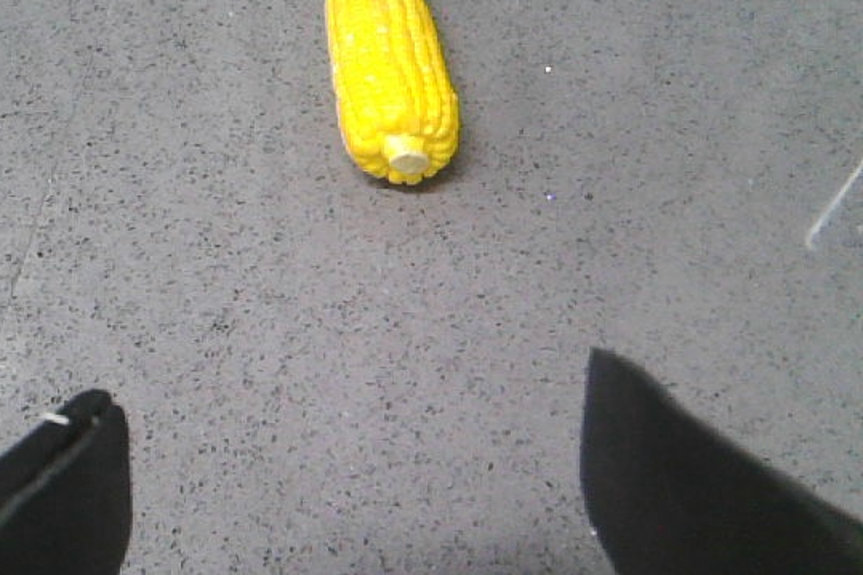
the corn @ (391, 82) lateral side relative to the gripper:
Right
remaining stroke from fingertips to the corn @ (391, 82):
22.0 centimeters
